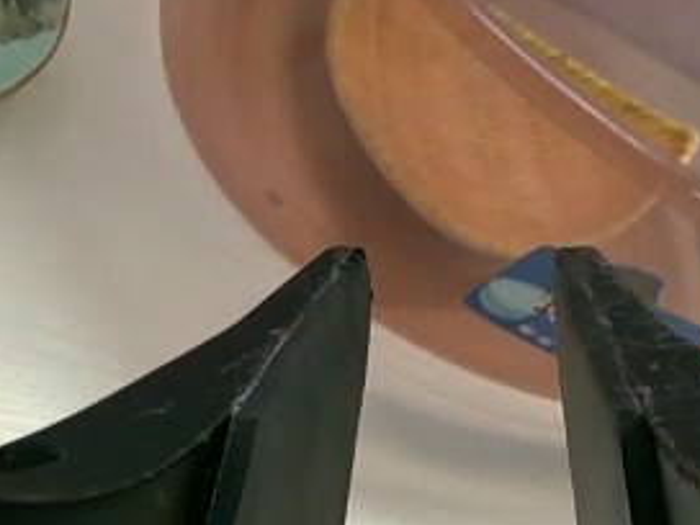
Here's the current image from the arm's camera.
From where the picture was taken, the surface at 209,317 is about 38.8 cm away.
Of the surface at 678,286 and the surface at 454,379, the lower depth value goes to the surface at 678,286.
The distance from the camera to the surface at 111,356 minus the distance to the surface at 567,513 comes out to -7.6 cm.
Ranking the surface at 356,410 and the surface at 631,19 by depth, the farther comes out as the surface at 631,19.
